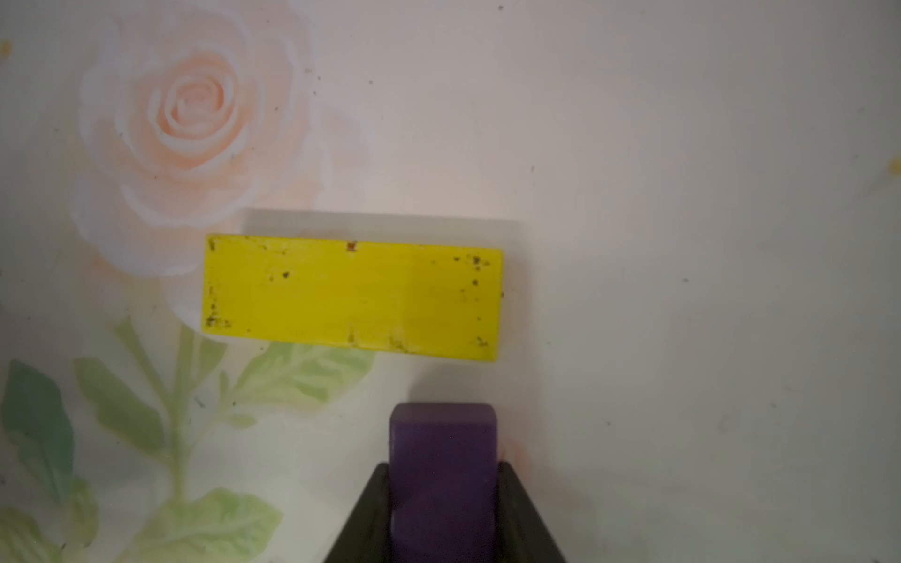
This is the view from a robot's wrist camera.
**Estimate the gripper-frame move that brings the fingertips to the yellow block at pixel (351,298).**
left by 2.6 cm; up by 4.6 cm; forward by 1.7 cm

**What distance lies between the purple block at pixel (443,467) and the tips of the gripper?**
1.2 cm

